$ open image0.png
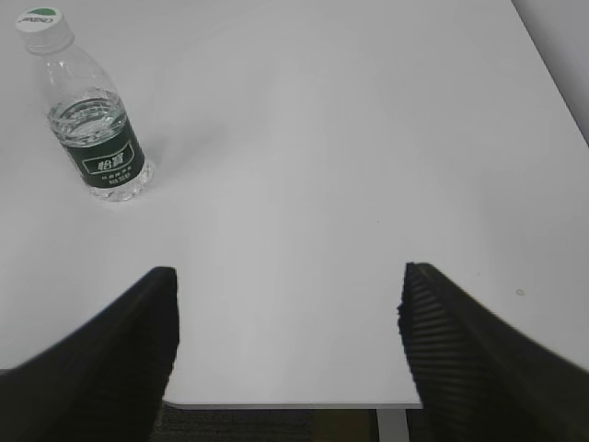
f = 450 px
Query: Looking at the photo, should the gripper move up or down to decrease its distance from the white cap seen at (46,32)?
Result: up
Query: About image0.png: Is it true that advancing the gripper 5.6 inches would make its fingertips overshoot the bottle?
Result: no
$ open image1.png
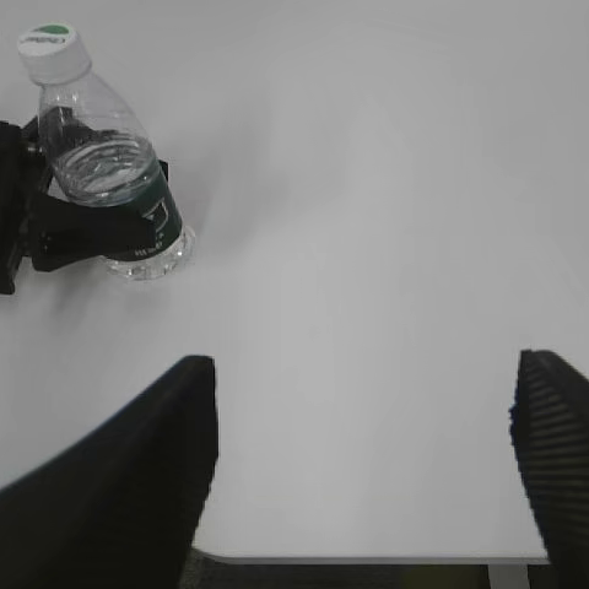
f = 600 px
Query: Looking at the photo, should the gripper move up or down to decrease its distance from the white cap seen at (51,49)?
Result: up
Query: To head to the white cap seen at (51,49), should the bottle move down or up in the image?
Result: up
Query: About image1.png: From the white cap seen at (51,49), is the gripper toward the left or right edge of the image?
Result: right
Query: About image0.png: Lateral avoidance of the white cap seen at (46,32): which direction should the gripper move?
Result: right
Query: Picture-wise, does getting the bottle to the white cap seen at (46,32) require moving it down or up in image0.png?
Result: up
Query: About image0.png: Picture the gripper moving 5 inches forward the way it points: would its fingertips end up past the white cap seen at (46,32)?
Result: no
